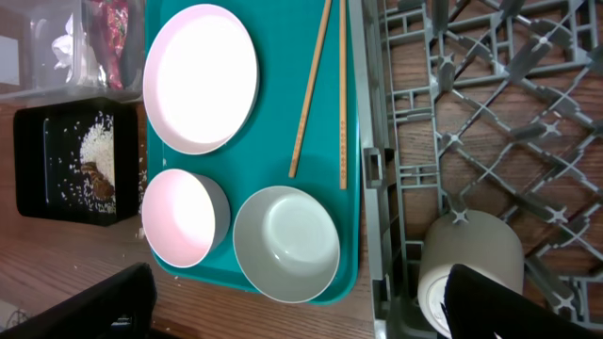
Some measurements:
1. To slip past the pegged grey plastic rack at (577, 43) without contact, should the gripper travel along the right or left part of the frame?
Left.
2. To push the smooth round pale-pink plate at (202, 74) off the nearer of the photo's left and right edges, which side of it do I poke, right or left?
Right.
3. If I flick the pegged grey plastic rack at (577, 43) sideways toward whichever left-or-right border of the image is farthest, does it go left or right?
Left.
